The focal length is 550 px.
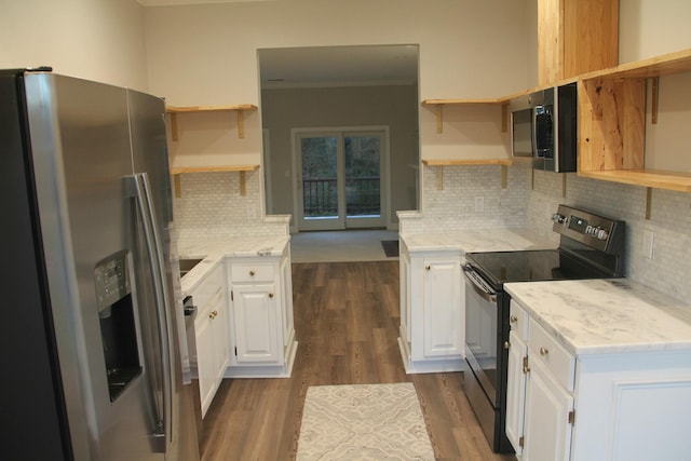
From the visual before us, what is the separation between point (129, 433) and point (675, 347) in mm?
1643

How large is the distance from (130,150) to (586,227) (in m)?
2.20

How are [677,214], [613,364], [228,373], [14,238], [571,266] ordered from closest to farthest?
1. [14,238]
2. [613,364]
3. [677,214]
4. [571,266]
5. [228,373]

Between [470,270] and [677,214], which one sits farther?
[470,270]

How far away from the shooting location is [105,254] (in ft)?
4.39

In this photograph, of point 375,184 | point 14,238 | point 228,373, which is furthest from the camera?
point 375,184

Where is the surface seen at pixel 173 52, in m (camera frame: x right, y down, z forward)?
(-1.21, -1.25, 3.85)

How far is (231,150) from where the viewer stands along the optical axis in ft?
13.0

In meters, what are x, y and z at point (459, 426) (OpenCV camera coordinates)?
(0.62, 1.07, 2.97)

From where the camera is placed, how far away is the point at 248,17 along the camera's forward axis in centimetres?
383

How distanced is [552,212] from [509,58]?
1.17m

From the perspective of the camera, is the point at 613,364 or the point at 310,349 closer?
the point at 613,364

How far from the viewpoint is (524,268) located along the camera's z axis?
280cm

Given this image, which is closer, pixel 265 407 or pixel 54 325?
pixel 54 325

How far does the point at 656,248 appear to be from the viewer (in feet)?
7.52

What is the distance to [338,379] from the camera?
3.64 metres

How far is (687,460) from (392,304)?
362cm

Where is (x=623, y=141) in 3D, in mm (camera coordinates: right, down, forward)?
(1229, -392, 2420)

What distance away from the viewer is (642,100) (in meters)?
2.39

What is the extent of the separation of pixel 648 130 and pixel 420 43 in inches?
73.8

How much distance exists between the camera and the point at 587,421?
5.89 feet

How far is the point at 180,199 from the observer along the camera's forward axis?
4.00 meters

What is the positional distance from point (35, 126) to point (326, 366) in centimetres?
301
